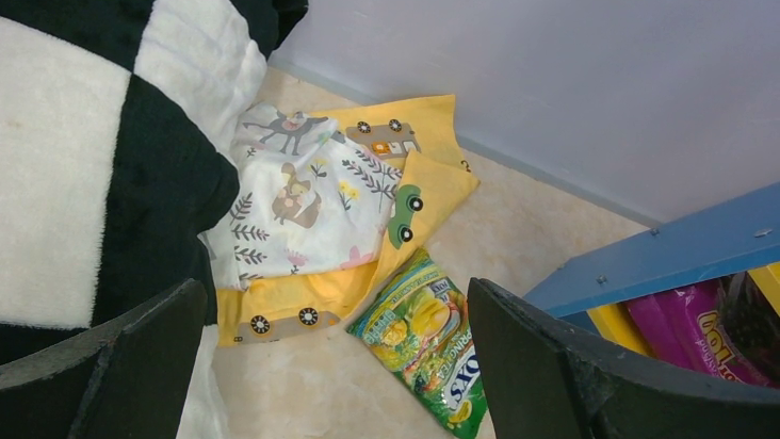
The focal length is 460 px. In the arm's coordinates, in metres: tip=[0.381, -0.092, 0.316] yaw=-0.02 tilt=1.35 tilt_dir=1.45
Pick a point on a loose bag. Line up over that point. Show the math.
Loose bag: at (420, 343)
Going straight down, the gripper lands at: (215, 378)
Error right in the image ≈ 0.214 m
Error up in the image ≈ 0.056 m
Image right, in the arm's axes = (cos(yaw), sin(yaw)) = (cos(-0.02), sin(-0.02)) = (1.000, -0.020)
Image up, in the arm's axes = (-sin(yaw), cos(yaw)) = (0.020, 1.000)
Move = error right × image right + error up × image up = 0.214 × (1.000, -0.020) + 0.056 × (0.020, 1.000) = (0.215, 0.052) m
Goal = tip + move = (0.381, -0.092) + (0.215, 0.052) = (0.596, -0.040) m
Length of the move = √(0.215² + 0.052²) = 0.221 m
Lined up before the move (within 0.02 m)? 0.221 ≥ 0.02, so no
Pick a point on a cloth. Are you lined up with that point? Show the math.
Cloth: at (303, 205)
Going straight down, the gripper lands at: (215, 378)
Error right in the image ≈ 0.076 m
Error up in the image ≈ 0.179 m
Image right, in the arm's axes = (cos(yaw), sin(yaw)) = (cos(-0.02), sin(-0.02)) = (1.000, -0.020)
Image up, in the arm's axes = (-sin(yaw), cos(yaw)) = (0.020, 1.000)
Move = error right × image right + error up × image up = 0.076 × (1.000, -0.020) + 0.179 × (0.020, 1.000) = (0.080, 0.177) m
Goal = tip + move = (0.381, -0.092) + (0.080, 0.177) = (0.461, 0.085) m
Length of the move = √(0.080² + 0.177²) = 0.194 m
Lined up (within 0.02 m)? 0.194 ≥ 0.02, so no
